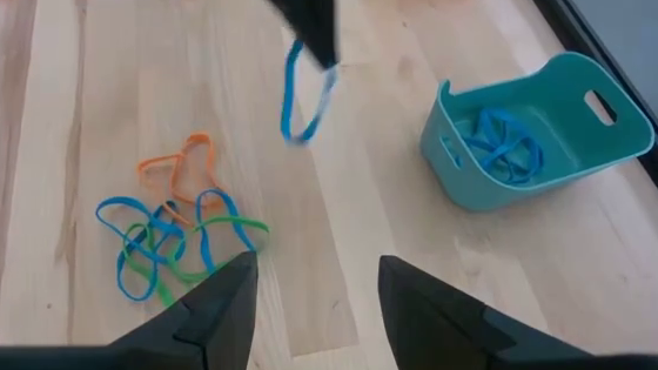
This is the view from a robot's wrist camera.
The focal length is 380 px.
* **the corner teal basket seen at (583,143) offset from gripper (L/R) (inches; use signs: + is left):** -9.7
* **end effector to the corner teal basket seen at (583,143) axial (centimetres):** 22.9
